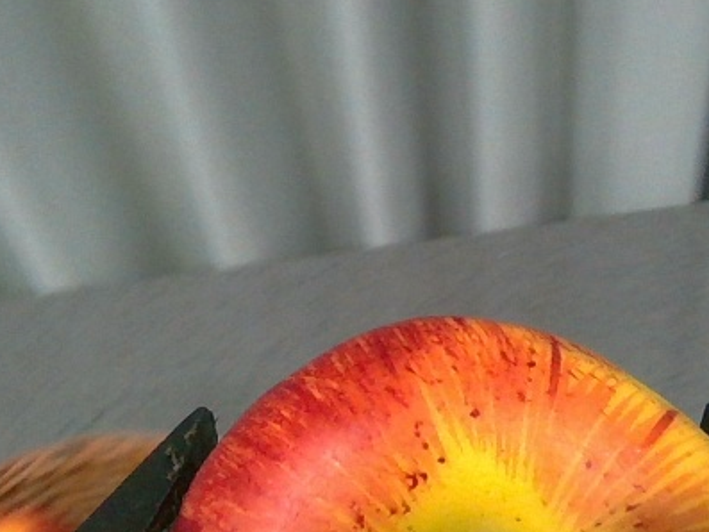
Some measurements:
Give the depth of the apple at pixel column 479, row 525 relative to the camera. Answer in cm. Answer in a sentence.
From where the picture was taken, the apple at pixel column 479, row 525 is about 7.0 cm away.
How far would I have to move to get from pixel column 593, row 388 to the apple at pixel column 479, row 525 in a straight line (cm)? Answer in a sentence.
The apple at pixel column 479, row 525 lies at a distance from pixel column 593, row 388 of about 1.9 cm.
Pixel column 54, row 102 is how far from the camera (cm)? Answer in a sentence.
Along the camera's viewing axis, pixel column 54, row 102 is 43.8 cm out.
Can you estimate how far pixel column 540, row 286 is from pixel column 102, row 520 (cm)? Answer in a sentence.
The vector from pixel column 102, row 520 to pixel column 540, row 286 has a length of 41.0 cm.
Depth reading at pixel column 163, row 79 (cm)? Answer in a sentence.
From the viewpoint of this photo, pixel column 163, row 79 is 43.9 cm away.
